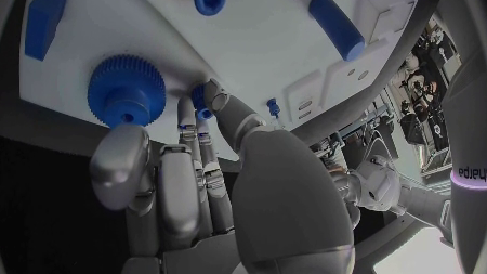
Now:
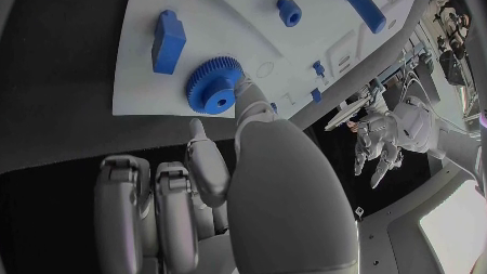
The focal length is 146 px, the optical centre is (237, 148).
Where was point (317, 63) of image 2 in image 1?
[272, 101]
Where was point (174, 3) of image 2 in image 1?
out of view
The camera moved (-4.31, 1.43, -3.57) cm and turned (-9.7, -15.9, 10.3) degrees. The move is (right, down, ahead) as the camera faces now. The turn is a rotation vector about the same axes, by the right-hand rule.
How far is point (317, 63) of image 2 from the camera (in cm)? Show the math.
Same point in image 1: (272, 101)
Lens distortion: too large to triangulate
Depth ≈ 18.6 cm
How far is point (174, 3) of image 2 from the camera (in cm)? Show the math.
Same point in image 1: out of view, so can't triangulate
Depth ≈ 6.6 cm
